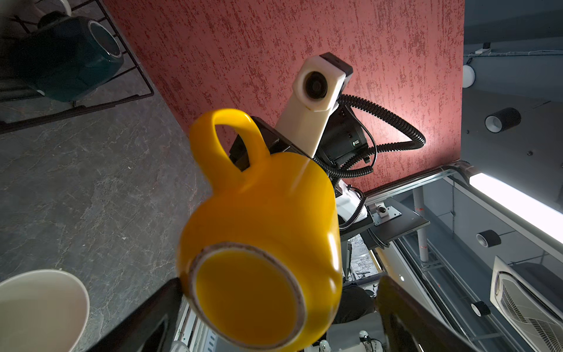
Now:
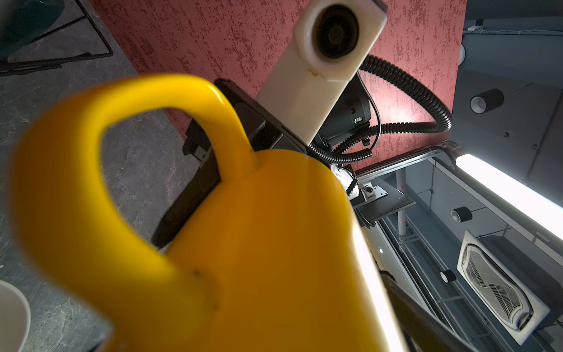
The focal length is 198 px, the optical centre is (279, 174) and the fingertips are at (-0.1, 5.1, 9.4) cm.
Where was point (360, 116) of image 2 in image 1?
[357, 139]
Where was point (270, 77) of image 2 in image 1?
[284, 111]
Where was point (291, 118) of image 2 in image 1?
[297, 139]
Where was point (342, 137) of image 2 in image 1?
[346, 157]
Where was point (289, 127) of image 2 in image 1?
[296, 144]
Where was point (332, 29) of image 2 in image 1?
[314, 83]
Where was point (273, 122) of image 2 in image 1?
[285, 141]
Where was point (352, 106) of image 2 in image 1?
[349, 132]
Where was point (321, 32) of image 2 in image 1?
[308, 85]
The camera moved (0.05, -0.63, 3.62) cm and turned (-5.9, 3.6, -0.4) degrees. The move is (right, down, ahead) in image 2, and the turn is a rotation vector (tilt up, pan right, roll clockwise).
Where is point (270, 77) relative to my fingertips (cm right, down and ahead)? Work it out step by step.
Same point in image 1: (284, 111)
Lens distortion: small, but non-square pixels can throw off triangulation
Estimated depth ≈ 12.9 cm
Right of the camera ≈ -0.6 cm
Down from the camera ≈ -5.9 cm
From the fingertips = (right, down, depth) − fingertips = (-0.6, -5.9, 12.9) − (-0.1, 5.1, 9.4) = (-0.5, -11.0, 3.5) cm
Between the fingers? no
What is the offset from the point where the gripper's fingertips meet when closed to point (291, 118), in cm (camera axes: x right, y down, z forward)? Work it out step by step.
Same point in image 1: (297, 139)
Lens distortion: small
Without the rotation = (297, 139) rotated by (5.9, -3.6, 0.4) degrees = (285, 118)
Shift in x = 285 − 291 = -6 px, too small to triangulate
Estimated depth ≈ 13.4 cm
Right of the camera ≈ 0.8 cm
Down from the camera ≈ -3.5 cm
From the fingertips = (right, down, depth) − fingertips = (0.8, -3.5, 13.4) − (-0.1, 5.1, 9.4) = (0.9, -8.6, 4.0) cm
Between the fingers? no
